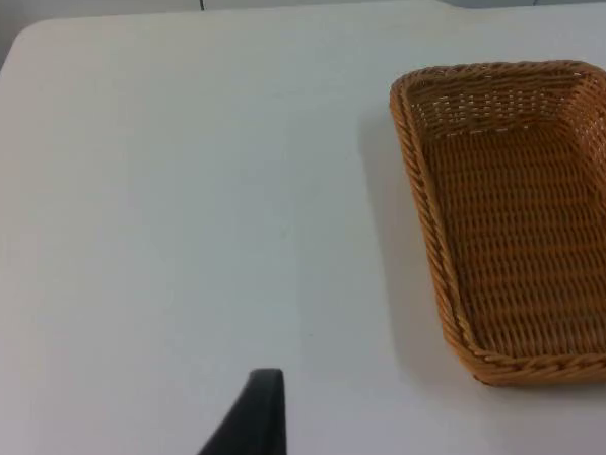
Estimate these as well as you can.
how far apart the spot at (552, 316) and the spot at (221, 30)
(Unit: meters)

0.508

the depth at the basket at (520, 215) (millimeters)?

524

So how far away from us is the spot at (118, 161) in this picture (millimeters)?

605

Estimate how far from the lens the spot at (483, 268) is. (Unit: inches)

19.3

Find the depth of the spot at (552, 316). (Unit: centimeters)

45.7

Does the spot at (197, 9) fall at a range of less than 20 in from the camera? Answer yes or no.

no

